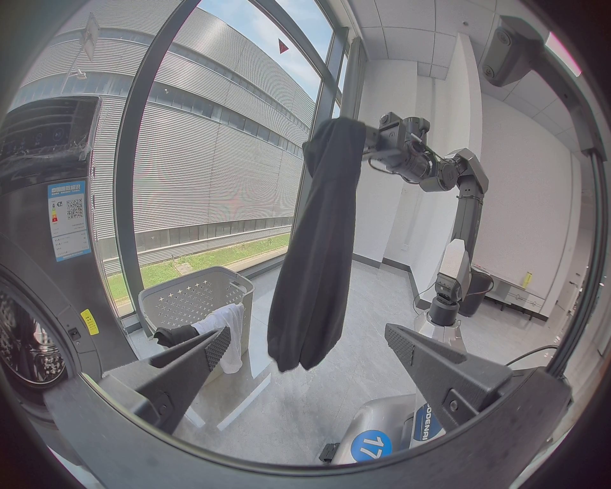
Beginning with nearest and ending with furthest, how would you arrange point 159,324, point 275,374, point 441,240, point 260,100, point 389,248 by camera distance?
1. point 159,324
2. point 275,374
3. point 260,100
4. point 441,240
5. point 389,248

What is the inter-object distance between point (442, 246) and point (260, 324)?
5.066 ft

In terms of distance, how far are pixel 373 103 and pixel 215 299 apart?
2.65m

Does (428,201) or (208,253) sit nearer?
(208,253)

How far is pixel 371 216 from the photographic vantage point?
6.614ft

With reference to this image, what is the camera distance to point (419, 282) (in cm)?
150.3

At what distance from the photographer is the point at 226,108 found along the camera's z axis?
2.358ft

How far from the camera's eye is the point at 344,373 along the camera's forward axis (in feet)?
2.16

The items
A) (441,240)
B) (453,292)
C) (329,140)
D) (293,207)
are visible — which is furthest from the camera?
(293,207)

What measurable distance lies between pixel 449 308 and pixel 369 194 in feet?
6.07

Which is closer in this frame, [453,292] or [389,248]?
[453,292]

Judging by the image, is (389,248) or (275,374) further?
(389,248)

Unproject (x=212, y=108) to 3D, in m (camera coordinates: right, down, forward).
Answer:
(-0.493, -0.723, 0.652)

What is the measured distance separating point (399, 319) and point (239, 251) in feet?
4.41

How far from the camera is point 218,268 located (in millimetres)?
690

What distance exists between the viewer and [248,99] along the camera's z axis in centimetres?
80.2

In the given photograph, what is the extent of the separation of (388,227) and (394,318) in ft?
4.00

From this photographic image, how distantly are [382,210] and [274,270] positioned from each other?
4.866 feet

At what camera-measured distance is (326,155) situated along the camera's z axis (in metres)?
0.23

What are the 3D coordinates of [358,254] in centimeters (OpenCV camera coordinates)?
(72.6, 14.7, 219.9)

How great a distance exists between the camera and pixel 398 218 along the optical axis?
84.28 inches

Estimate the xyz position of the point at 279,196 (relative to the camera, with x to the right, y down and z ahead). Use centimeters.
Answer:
(-22.8, -42.7, 145.4)

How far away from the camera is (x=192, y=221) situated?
31.67 inches
